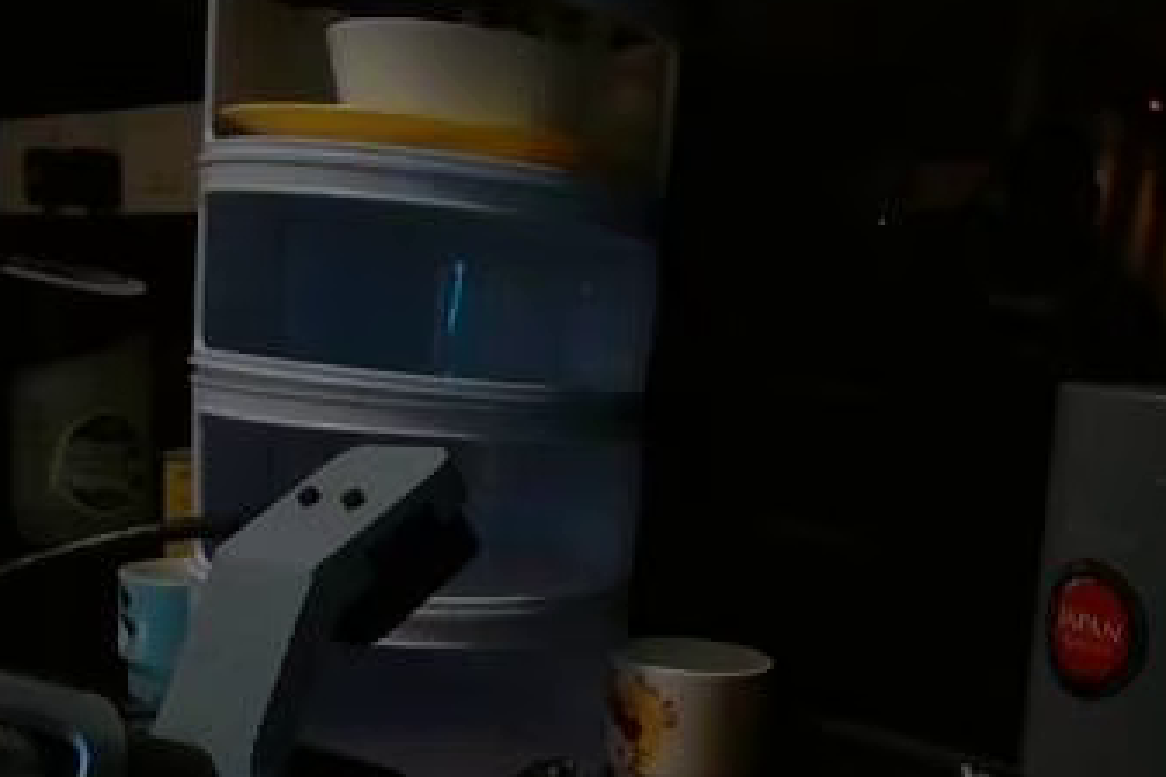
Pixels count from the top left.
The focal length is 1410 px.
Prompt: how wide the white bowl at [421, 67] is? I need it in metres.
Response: I'd estimate 0.040m.

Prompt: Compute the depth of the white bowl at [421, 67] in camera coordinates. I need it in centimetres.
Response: It's roughly 61.1cm from the lens.

